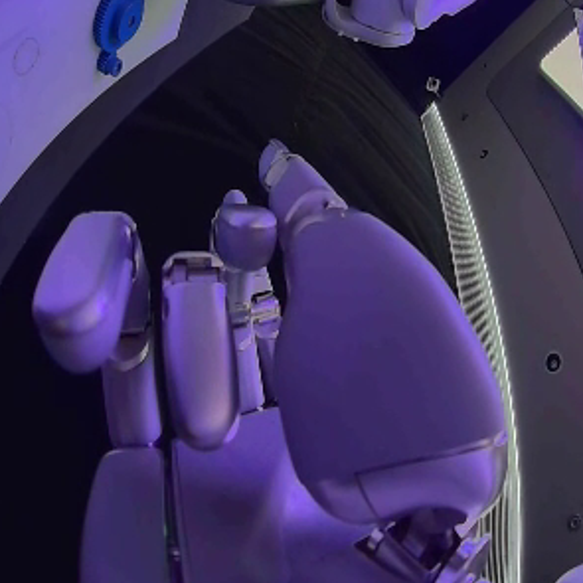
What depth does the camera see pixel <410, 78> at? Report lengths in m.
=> 2.30
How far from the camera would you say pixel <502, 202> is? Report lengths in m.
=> 1.39
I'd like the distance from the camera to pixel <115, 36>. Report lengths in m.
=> 0.16
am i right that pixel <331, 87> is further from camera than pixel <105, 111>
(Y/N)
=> Y
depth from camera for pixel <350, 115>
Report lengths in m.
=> 1.47
